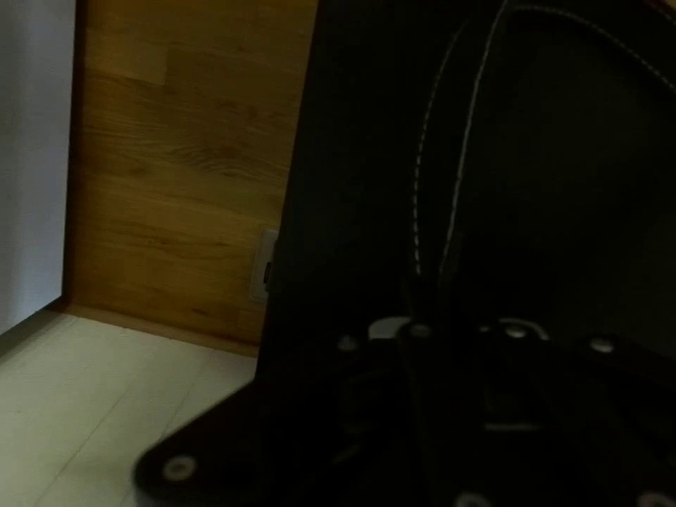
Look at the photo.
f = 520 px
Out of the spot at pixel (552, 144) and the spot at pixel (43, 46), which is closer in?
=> spot at pixel (552, 144)
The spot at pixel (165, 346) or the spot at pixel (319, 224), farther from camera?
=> spot at pixel (165, 346)
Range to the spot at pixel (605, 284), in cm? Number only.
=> 36.4
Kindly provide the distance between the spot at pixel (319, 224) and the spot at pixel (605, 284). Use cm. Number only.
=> 20.8
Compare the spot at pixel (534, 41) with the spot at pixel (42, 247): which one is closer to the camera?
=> spot at pixel (534, 41)
